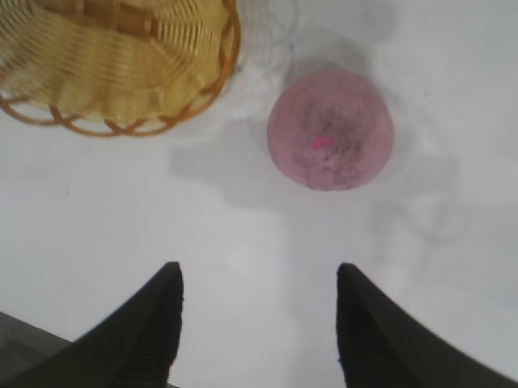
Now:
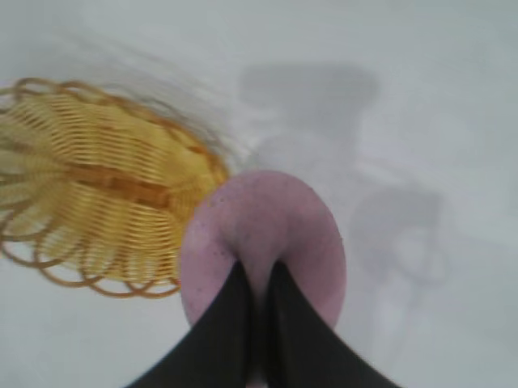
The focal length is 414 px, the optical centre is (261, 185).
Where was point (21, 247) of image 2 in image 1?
out of view
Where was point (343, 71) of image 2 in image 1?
out of view
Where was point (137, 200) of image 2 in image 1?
[116, 28]
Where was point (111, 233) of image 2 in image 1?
[87, 69]
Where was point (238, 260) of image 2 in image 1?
moved
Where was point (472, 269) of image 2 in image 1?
out of view
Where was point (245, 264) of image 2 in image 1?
moved
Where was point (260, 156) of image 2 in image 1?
out of view
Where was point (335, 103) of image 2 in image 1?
out of view
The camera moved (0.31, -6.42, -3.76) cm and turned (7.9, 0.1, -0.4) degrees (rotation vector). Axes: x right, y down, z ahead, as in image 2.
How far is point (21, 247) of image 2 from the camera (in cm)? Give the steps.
In image 1: out of view, so can't triangulate
Depth ≈ 28.4 cm
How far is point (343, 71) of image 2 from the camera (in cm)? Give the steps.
In image 1: out of view, so can't triangulate
Depth ≈ 26.6 cm
